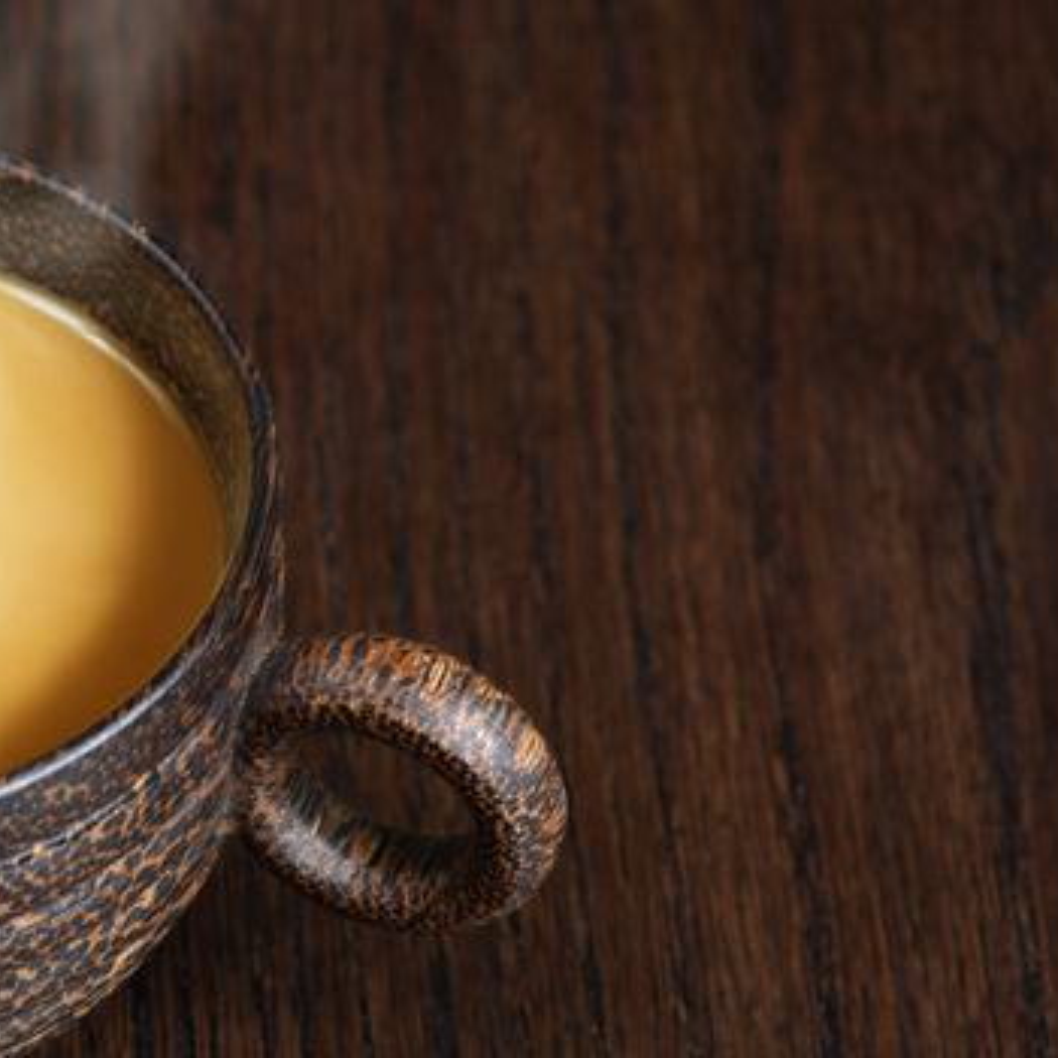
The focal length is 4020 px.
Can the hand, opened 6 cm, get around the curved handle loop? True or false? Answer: True.
